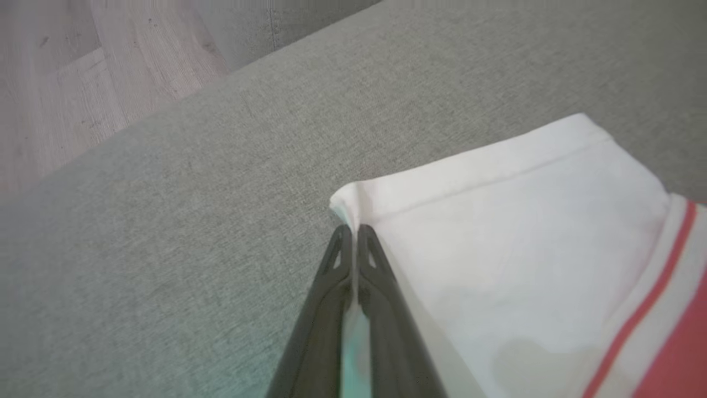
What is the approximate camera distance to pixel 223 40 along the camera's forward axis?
32.0 cm

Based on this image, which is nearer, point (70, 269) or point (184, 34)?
point (70, 269)

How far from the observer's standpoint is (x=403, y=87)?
0.134 meters

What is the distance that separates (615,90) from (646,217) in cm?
6.7

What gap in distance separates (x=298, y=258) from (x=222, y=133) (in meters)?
0.081

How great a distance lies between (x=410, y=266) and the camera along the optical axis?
0.100 meters

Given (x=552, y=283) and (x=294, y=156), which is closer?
(x=552, y=283)

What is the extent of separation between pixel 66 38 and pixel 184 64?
406 millimetres

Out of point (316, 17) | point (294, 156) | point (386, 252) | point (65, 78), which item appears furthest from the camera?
point (65, 78)

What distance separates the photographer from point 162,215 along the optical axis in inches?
4.77

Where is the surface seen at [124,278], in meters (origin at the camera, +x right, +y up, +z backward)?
(-0.098, -0.029, -0.111)

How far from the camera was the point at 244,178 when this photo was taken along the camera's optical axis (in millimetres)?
124

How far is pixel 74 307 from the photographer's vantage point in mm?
109

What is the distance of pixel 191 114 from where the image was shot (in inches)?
5.91

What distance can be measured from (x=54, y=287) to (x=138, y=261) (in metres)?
0.043

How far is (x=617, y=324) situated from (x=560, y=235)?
1.34 inches

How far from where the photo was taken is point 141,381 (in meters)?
0.096

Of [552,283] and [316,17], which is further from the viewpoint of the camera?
[316,17]

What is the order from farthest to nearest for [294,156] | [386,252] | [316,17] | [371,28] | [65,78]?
[65,78] → [316,17] → [371,28] → [294,156] → [386,252]

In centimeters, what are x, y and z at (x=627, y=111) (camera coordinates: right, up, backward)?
(12.8, 4.6, -11.9)

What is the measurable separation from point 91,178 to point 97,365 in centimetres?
9.7

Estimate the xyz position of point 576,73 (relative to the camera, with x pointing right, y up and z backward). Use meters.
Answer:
(0.111, 0.068, -0.128)

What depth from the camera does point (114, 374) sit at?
0.098m
